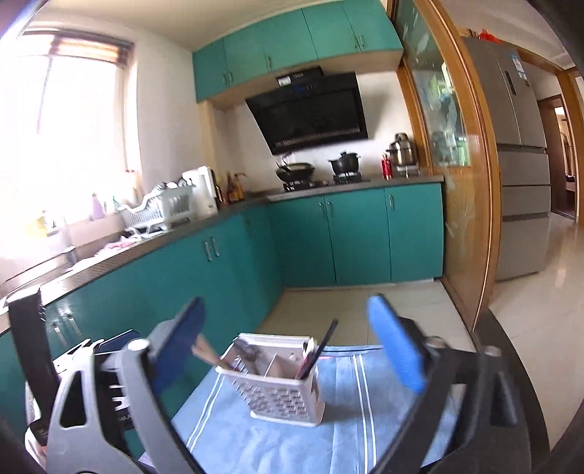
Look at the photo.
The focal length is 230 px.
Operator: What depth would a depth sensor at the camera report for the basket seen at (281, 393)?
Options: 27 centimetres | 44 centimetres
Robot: 27 centimetres
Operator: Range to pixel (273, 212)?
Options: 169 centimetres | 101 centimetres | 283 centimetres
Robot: 169 centimetres
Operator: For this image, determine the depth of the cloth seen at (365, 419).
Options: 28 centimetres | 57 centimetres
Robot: 28 centimetres
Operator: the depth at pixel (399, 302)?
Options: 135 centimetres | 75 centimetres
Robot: 135 centimetres
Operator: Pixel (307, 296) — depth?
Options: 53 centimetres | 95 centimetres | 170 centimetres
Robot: 170 centimetres
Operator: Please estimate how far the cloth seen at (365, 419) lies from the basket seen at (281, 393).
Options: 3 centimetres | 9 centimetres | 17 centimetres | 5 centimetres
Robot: 17 centimetres
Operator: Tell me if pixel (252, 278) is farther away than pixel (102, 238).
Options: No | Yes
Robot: Yes
